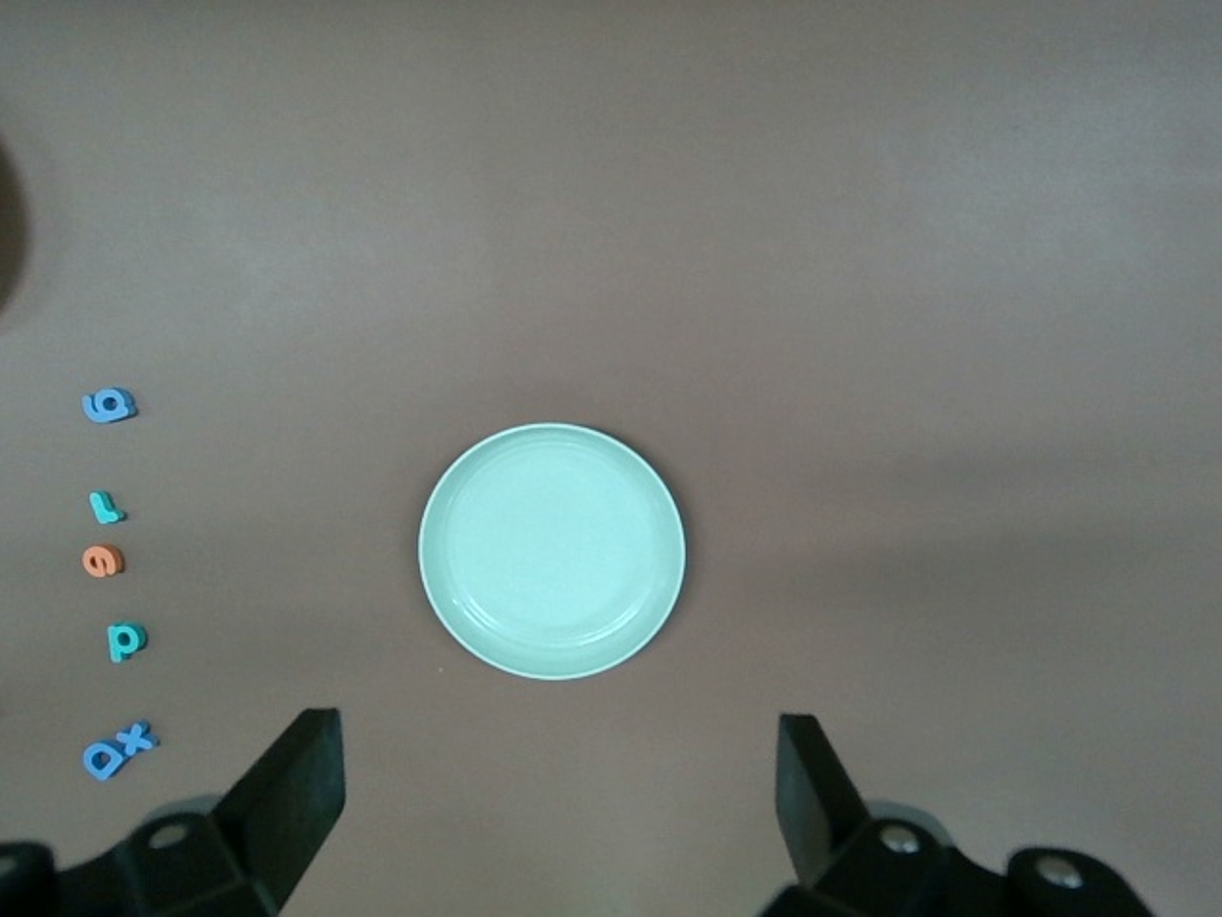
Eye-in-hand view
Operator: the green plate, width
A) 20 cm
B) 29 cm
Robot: A
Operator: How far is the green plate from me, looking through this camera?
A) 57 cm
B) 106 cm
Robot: A
